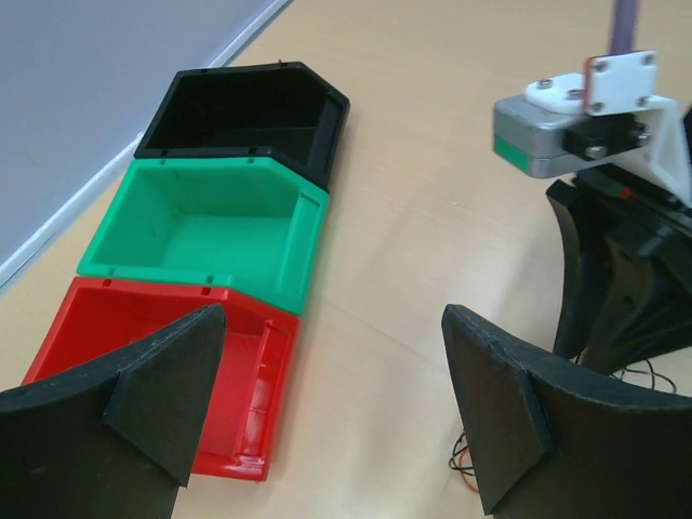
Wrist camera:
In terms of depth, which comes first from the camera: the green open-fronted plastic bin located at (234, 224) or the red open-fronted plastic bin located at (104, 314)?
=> The red open-fronted plastic bin.
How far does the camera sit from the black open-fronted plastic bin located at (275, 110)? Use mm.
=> 460 mm.
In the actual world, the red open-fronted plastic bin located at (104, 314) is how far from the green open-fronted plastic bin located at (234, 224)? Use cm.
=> 14.3 cm.
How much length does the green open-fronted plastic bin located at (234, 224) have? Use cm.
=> 18.3 cm.
